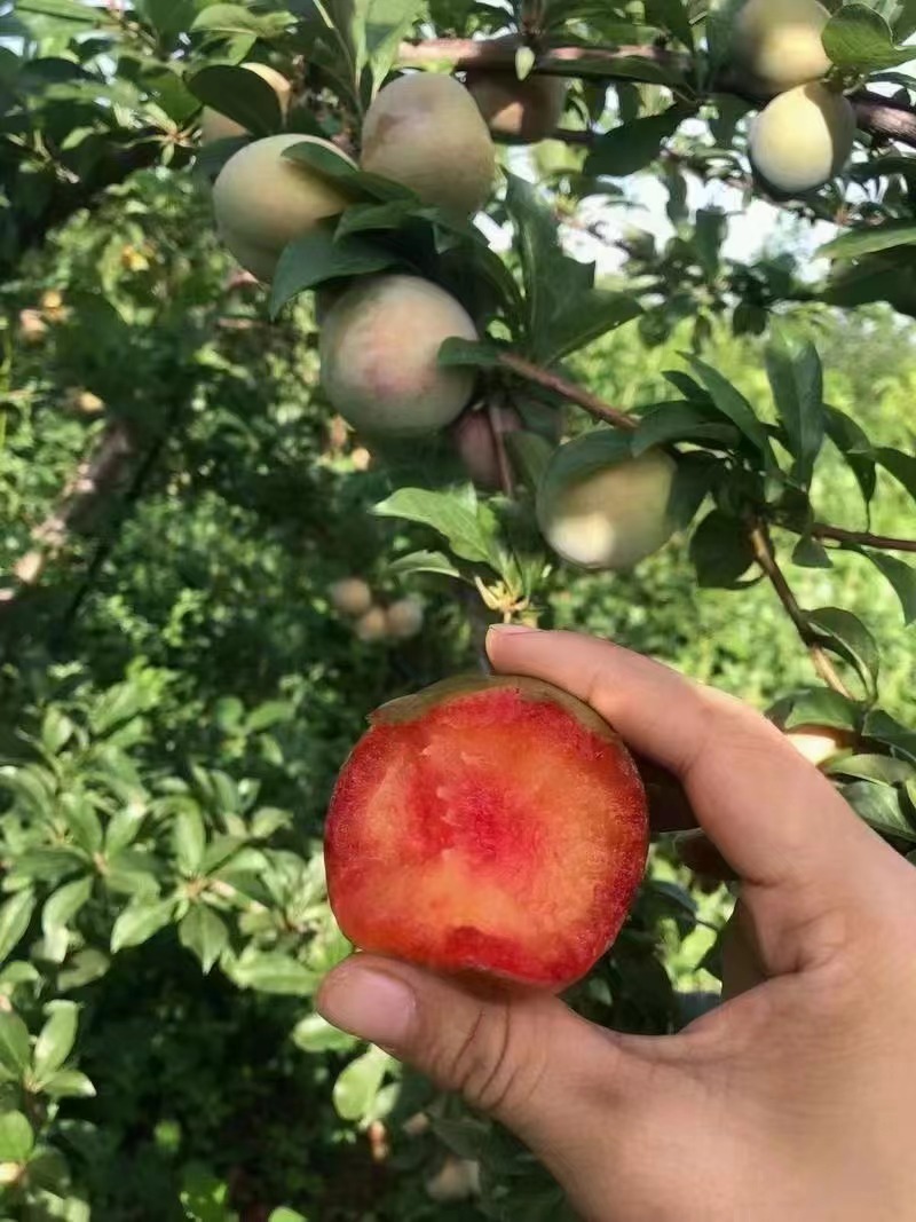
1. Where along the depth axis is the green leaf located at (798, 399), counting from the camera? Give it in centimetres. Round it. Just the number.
59
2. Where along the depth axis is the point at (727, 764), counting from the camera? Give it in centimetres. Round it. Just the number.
54
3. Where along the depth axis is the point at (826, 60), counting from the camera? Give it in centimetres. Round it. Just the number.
59
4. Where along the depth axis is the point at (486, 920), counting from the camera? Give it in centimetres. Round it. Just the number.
51
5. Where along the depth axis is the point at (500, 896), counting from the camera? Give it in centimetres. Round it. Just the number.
52
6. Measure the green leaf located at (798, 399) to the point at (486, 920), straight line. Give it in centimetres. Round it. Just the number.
22
